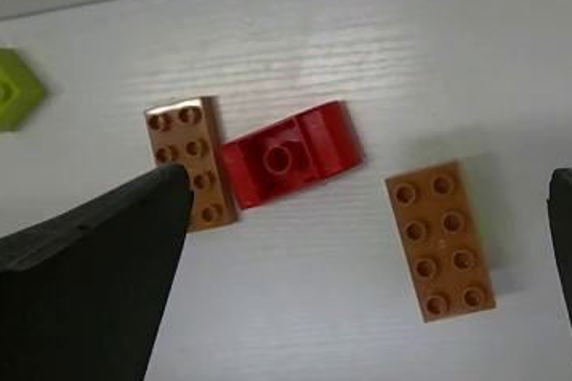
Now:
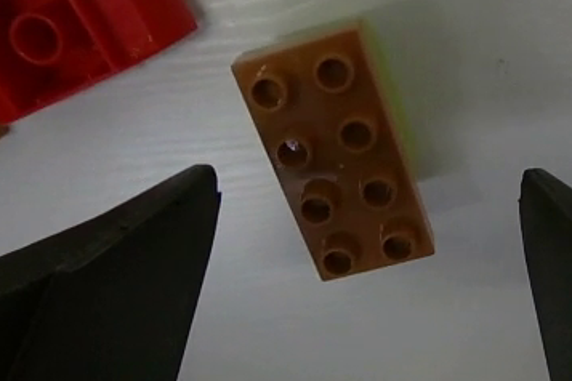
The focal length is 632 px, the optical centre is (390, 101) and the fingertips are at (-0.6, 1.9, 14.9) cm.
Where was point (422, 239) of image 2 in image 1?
[488, 294]
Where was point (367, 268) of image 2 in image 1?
[453, 313]
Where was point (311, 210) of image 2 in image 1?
[422, 268]
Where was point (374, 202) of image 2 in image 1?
[459, 266]
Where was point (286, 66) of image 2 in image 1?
[416, 180]
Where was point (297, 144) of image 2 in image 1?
[417, 226]
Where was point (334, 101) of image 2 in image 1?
[441, 202]
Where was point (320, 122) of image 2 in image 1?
[432, 214]
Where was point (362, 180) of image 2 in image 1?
[454, 251]
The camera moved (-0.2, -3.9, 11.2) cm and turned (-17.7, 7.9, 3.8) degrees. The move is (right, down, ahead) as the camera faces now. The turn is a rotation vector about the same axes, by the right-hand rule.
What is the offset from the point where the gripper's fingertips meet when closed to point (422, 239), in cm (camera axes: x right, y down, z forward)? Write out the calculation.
Same point in image 1: (488, 294)
Lens distortion: small
With the camera's turn undone = (488, 294) rotated by (17.7, -7.9, -3.8) degrees = (403, 88)
Shift in y = 88 - 239 = -151 px
Pixels from centre = 88 - 101 = -13 px
Depth = (focal length × move down - pixels from centre × move ahead) / shift = (632 × (-3.9) - (-13) × 11.2) / (-151) = (-2464.8 - (-145.6)) / (-151) = -2319.2 / (-151) = 15.4 cm
Right of the camera = (x - centre x) × depth / focal length = (422 - 390) × 15.4 / 632 = 0.8 cm
Down from the camera = (y - centre y) × depth / focal length = (239 - 101) × 15.4 / 632 = 3.4 cm
From the fingertips = (right, down, depth) - fingertips = (0.8, 3.4, 15.4) - (-0.6, 1.9, 14.9) = (1.4, 1.5, 0.5) cm
Would the fingertips close on that exact spot? maybe
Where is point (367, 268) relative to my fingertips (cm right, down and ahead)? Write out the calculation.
Same point in image 1: (453, 313)
Lens distortion: small
With the camera's turn undone = (453, 313) rotated by (17.7, -7.9, -3.8) degrees = (371, 108)
Shift in y = 108 - 268 = -160 px
Pixels from centre = 108 - 101 = 7 px
Depth = (focal length × move down - pixels from centre × move ahead) / shift = (632 × (-3.9) - 7 × 11.2) / (-160) = (-2464.8 - 78.4) / (-160) = -2543.2 / (-160) = 15.9 cm
Right of the camera = (x - centre x) × depth / focal length = (367 - 390) × 15.9 / 632 = -0.6 cm
Down from the camera = (y - centre y) × depth / focal length = (268 - 101) × 15.9 / 632 = 4.2 cm
From the fingertips = (right, down, depth) - fingertips = (-0.6, 4.2, 15.9) - (-0.6, 1.9, 14.9) = (0.0, 2.3, 1.0) cm
Would the fingertips close on that exact spot? no
